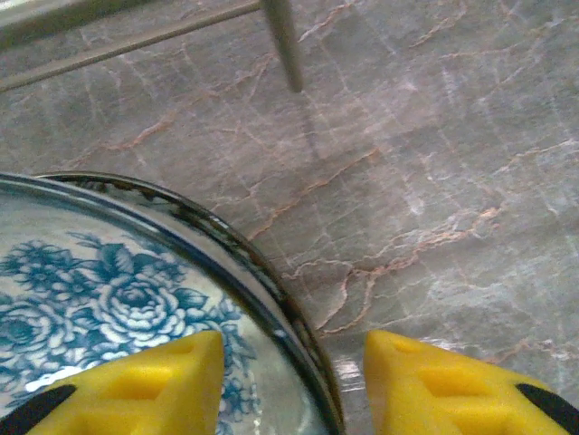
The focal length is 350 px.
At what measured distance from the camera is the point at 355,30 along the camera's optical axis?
0.123 m

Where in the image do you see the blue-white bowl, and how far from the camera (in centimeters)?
(109,290), 9.8 centimeters

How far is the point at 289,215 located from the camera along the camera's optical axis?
128 mm

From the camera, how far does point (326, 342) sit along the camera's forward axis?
12.8 cm

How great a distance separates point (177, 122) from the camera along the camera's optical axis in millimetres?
131

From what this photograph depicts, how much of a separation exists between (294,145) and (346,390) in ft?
0.298

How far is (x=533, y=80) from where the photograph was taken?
118 mm

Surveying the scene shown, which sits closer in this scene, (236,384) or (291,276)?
(236,384)

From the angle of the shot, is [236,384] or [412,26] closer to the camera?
[236,384]

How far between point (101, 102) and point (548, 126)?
16.1 cm

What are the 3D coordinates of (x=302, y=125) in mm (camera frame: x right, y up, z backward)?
(3, 32, -127)

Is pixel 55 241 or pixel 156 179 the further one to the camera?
pixel 156 179

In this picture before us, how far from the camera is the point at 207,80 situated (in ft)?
0.424

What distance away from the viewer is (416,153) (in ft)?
0.404

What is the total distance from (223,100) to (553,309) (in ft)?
0.450

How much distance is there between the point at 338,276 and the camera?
127mm

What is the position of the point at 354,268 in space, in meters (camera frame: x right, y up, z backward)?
(0.022, -0.019, -0.127)
